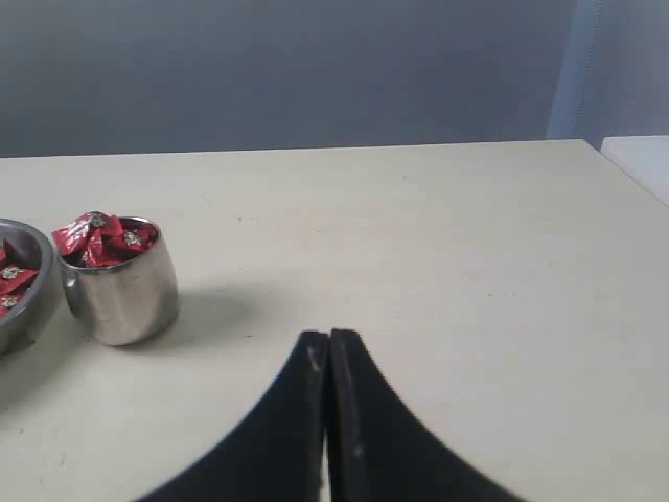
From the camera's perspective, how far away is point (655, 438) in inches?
12.17

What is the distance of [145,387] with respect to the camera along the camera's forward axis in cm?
34.6

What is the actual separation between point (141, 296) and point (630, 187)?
0.512 metres

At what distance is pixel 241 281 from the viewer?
0.440 meters

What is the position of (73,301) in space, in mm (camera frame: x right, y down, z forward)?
(-175, 49, 350)

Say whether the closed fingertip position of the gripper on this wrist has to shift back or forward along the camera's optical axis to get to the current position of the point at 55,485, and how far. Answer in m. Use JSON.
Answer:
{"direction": "forward", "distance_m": 0.168}

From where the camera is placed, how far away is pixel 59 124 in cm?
84.5

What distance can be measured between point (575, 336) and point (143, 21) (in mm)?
707

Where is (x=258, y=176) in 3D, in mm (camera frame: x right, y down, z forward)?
(-88, -63, 608)

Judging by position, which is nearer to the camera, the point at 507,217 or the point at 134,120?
the point at 507,217

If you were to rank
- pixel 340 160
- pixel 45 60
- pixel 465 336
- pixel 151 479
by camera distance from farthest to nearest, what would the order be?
1. pixel 45 60
2. pixel 340 160
3. pixel 465 336
4. pixel 151 479

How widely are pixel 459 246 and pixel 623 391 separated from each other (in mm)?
182

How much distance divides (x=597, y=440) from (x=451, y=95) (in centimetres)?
61.0

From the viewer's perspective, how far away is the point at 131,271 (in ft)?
1.109

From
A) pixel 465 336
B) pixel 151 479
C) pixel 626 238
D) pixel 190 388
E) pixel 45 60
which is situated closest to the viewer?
pixel 151 479

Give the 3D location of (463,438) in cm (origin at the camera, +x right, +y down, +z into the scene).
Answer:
(7.8, 12.5, 31.0)

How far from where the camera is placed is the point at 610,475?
0.290 m

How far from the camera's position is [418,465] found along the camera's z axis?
2.62 inches

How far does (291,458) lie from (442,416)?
28.0 centimetres

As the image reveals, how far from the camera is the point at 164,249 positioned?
1.208ft

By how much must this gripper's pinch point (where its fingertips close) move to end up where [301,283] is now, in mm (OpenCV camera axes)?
(-26, 15, 316)

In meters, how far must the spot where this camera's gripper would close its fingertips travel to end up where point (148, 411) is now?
0.254

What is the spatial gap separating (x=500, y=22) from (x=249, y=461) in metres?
0.817

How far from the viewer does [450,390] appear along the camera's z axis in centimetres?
34.0

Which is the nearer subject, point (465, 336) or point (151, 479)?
point (151, 479)

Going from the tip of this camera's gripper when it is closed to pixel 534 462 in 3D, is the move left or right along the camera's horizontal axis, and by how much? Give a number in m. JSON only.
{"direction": "right", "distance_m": 0.116}
